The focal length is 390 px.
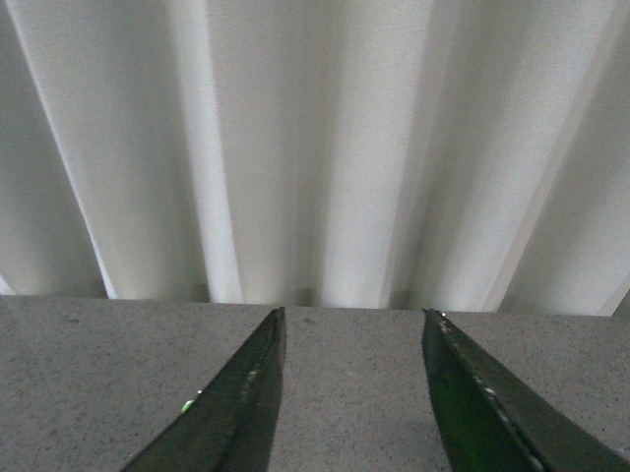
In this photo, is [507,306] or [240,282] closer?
[240,282]

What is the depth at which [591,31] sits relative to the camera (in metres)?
0.31

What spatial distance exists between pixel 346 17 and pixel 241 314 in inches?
13.57

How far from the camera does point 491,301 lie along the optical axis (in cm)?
50.4

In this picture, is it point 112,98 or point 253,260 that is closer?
point 112,98

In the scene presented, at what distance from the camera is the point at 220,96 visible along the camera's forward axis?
343 mm

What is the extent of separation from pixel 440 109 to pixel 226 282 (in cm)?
31.1

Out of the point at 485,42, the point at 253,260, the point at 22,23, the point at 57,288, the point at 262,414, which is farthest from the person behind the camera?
the point at 57,288

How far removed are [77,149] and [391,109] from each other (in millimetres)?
301

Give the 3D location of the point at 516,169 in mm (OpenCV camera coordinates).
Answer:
(199, -71, 386)

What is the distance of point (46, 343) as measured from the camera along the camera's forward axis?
1.432 feet

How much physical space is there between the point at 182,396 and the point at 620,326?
540 millimetres

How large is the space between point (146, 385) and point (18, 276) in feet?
0.79

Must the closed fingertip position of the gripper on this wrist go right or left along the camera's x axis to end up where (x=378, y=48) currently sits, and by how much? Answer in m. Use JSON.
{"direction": "right", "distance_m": 0.045}

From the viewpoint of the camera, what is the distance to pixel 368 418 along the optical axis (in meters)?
0.38

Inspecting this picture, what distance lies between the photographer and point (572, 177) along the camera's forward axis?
0.45m

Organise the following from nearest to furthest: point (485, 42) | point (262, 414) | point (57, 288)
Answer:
point (262, 414) < point (485, 42) < point (57, 288)

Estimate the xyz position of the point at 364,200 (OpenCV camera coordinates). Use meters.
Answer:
(0.053, -0.044, 0.416)

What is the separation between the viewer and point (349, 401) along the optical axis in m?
0.39

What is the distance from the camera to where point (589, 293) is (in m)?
0.50

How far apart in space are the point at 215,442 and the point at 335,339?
1.358 feet

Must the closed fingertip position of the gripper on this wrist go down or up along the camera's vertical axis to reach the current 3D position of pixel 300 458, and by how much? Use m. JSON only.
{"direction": "down", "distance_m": 0.169}

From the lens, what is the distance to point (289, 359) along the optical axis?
0.43 metres

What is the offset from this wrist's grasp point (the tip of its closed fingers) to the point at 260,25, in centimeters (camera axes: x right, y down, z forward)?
(-5.4, -20.1, 22.2)

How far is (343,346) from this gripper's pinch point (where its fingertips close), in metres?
0.37

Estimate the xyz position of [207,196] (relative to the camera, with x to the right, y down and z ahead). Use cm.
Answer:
(-11.5, -4.9, 42.0)

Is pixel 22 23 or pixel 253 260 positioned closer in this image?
pixel 22 23
